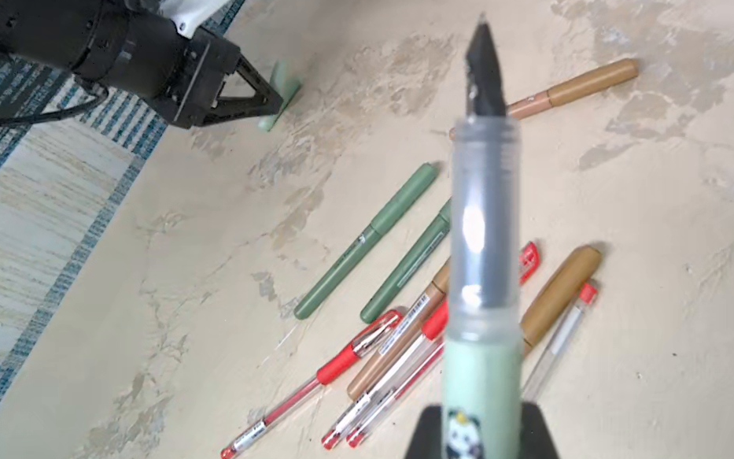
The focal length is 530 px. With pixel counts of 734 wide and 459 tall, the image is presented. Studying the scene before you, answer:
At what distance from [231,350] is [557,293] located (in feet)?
0.875

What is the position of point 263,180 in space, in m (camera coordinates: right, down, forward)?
(-0.092, -0.046, 0.527)

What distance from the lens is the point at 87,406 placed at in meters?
0.543

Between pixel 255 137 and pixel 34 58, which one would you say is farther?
pixel 255 137

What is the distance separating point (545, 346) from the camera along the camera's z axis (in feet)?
0.913

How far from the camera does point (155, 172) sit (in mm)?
678

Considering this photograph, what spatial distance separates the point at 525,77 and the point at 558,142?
0.066m

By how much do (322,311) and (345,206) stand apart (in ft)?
0.253

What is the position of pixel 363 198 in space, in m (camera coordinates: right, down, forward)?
(0.000, -0.025, 0.424)

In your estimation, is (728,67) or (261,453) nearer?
(728,67)

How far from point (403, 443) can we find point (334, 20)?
0.420 m

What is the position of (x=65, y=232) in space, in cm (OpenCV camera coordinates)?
(-34.7, -0.6, 73.3)

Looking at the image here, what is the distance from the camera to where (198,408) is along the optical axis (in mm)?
446

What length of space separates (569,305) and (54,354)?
1.772 ft

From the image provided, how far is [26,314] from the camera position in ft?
2.375

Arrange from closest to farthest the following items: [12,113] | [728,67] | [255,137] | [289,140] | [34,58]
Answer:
[728,67]
[34,58]
[289,140]
[255,137]
[12,113]

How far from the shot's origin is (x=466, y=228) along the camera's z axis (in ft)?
0.244

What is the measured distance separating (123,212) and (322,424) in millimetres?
425

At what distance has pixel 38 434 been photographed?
1.882 feet

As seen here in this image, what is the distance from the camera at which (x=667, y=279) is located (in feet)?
0.816

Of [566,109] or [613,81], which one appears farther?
[566,109]

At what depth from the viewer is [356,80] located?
0.499m

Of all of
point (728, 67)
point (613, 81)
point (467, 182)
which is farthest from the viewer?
point (613, 81)
